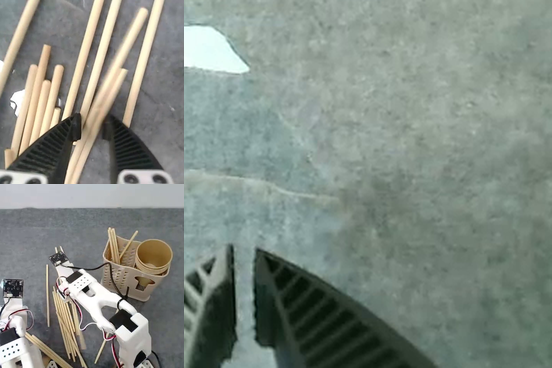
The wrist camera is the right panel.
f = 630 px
**Question:** In three-dimensional space, how far apart are the surface at x=524, y=100 and the surface at x=527, y=82?
**Answer:** 5 millimetres

**Question:** Depth ordering question: the surface at x=436, y=14 in front of the surface at x=312, y=285 relative to the camera?
A) Yes
B) No
**Answer:** B) No

**Question:** What distance separates the surface at x=385, y=304 from the camera?
A) 677 millimetres
B) 331 millimetres
C) 162 millimetres
**Answer:** C) 162 millimetres

**Question:** Need depth of the surface at x=527, y=82 from the camera.
A) 169 millimetres
B) 295 millimetres
**Answer:** A) 169 millimetres

**Question:** camera to the surface at x=450, y=201 distance pls
A) 165 millimetres
B) 21 millimetres
C) 42 millimetres
D) 83 millimetres
**Answer:** A) 165 millimetres

